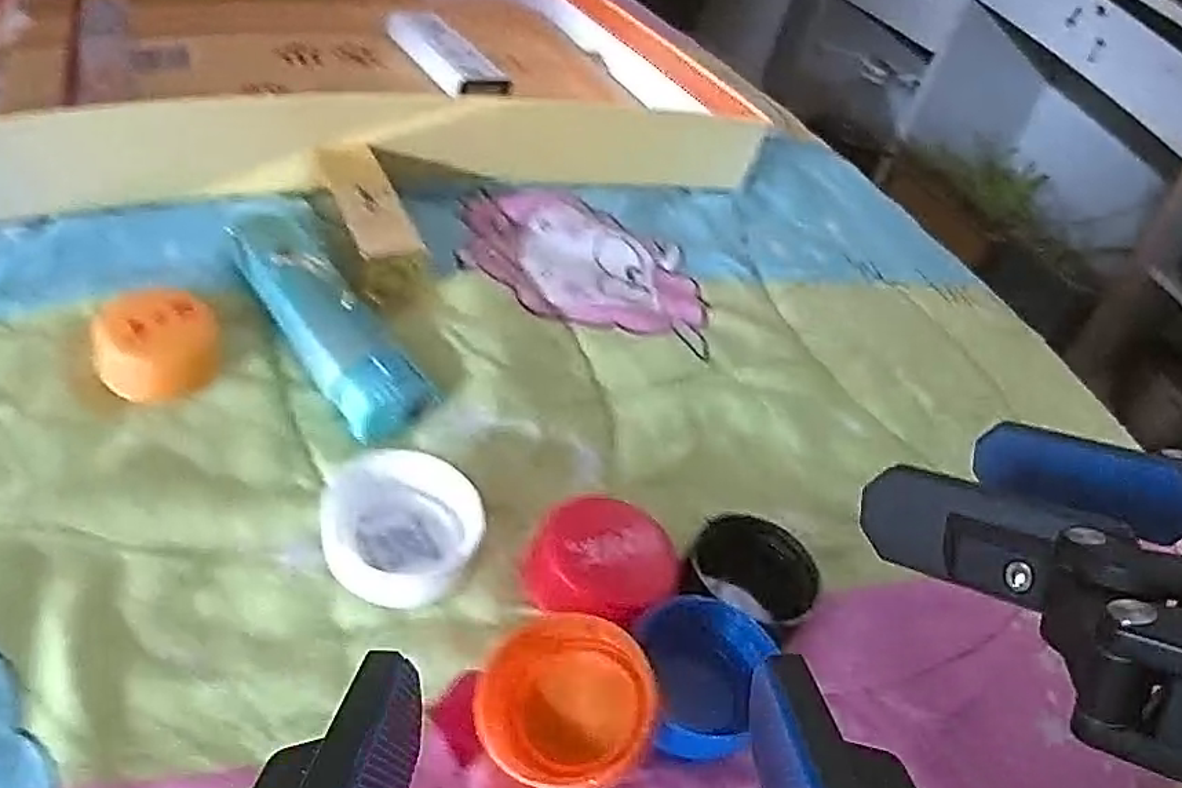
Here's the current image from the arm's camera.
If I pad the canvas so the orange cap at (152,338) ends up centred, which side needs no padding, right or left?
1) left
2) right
2) right
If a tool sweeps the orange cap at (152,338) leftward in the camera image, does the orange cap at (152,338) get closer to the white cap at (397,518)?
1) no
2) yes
1) no
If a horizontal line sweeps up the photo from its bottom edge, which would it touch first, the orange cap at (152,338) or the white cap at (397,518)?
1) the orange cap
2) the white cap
2) the white cap
